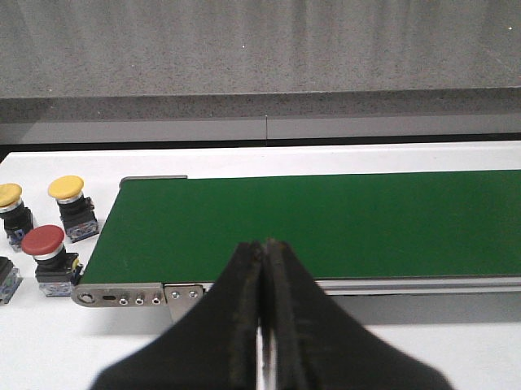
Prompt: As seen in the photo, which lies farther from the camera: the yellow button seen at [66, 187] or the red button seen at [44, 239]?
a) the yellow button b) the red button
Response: a)

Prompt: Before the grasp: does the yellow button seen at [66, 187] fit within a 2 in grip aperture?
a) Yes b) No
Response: a)

